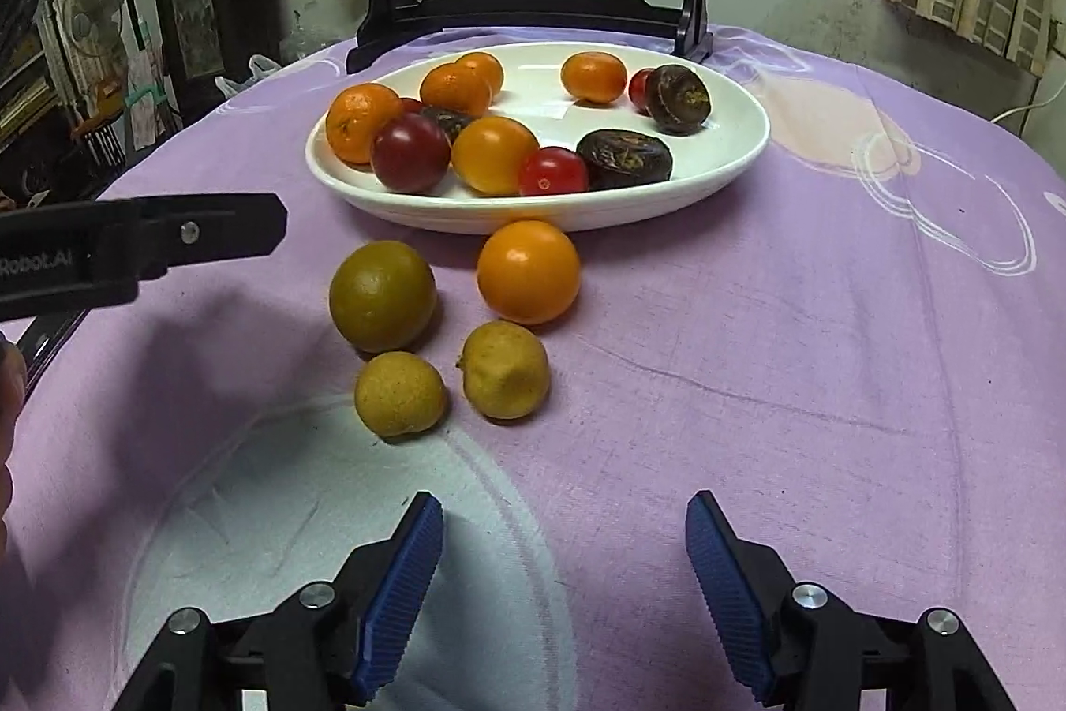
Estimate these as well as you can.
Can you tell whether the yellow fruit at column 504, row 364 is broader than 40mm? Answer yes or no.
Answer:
no
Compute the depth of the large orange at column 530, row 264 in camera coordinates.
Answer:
150mm
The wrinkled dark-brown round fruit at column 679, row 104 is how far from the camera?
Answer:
240mm
